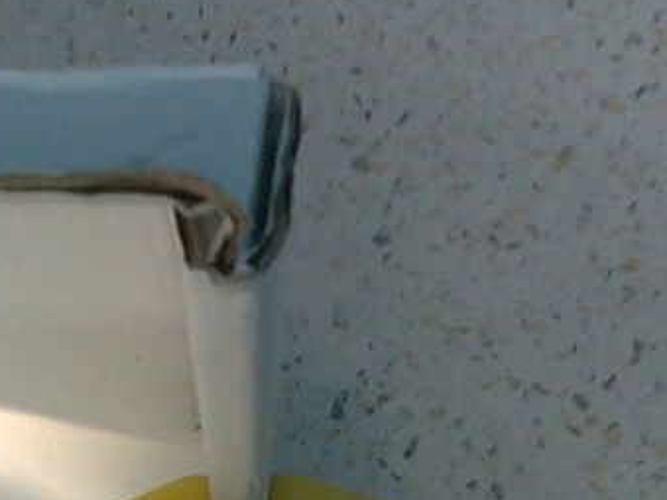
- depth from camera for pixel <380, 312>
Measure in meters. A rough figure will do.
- 0.16 m
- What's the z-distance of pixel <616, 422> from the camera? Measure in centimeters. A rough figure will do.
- 16 cm
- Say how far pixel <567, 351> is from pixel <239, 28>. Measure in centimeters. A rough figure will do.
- 10 cm
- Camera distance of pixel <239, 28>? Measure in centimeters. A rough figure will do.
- 18 cm
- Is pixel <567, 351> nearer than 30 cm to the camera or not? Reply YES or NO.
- YES
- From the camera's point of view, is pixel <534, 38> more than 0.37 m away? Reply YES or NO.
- NO
